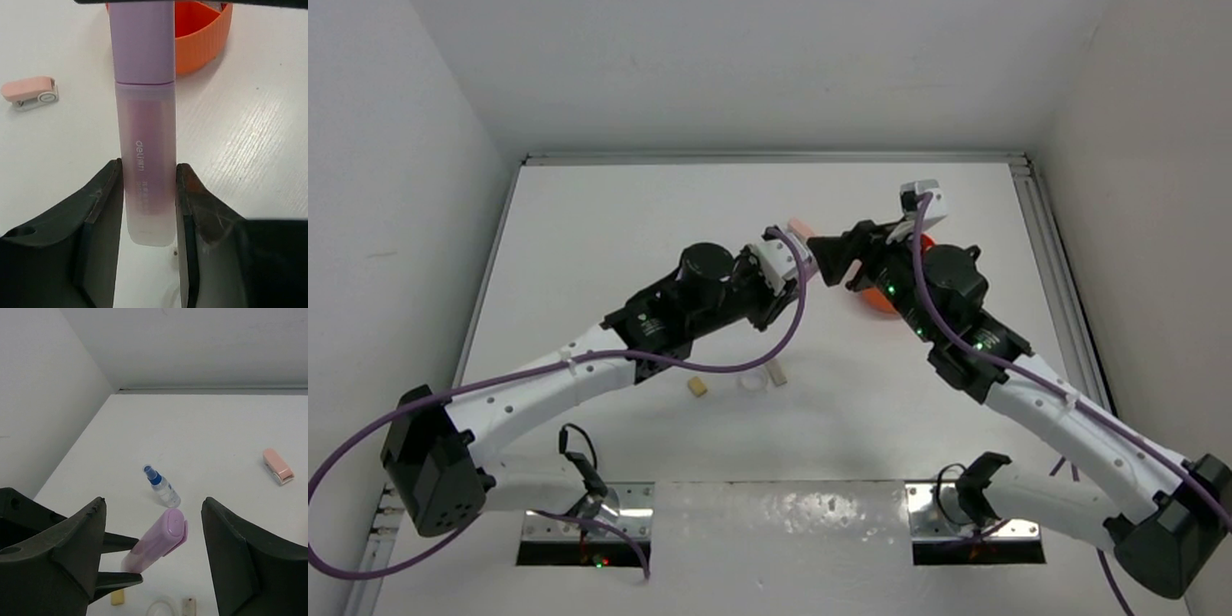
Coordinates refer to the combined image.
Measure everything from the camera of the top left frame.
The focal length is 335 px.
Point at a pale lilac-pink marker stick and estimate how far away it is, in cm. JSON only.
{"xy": [142, 137], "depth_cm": 13.4}
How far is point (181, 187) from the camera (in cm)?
11.4
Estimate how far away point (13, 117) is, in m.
0.45
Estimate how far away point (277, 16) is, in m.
0.45
